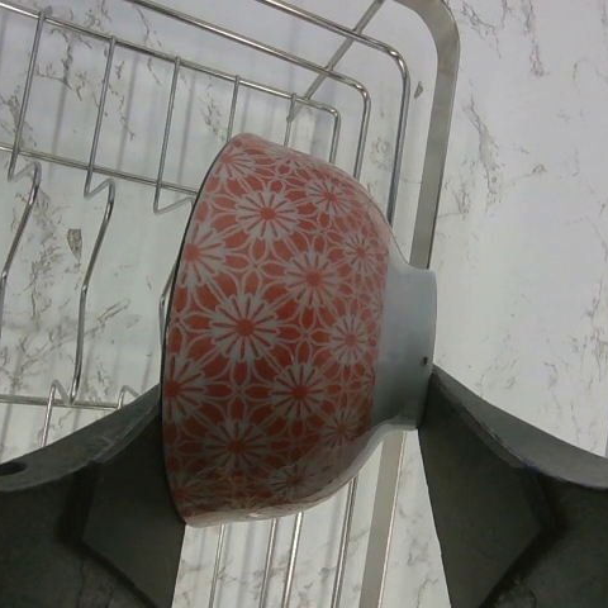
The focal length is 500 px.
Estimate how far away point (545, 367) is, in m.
0.368
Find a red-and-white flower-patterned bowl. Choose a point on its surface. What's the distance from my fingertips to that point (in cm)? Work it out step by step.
Where the fingertips would meet: pixel (308, 374), depth ≈ 14.9 cm
Red-and-white flower-patterned bowl: pixel (279, 329), depth ≈ 9.9 cm
Ahead = object depth - fingertip depth = 9.9 - 14.9 = -5.0 cm
Right of the fingertips ≈ -0.5 cm
Down from the fingertips ≈ -1.6 cm
Straight-line distance = √(ahead² + right² + down²) = √((-5.0)² + (-0.5)² + (-1.6)²) = 5.3 cm
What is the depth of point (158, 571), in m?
0.103
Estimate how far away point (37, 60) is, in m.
0.239
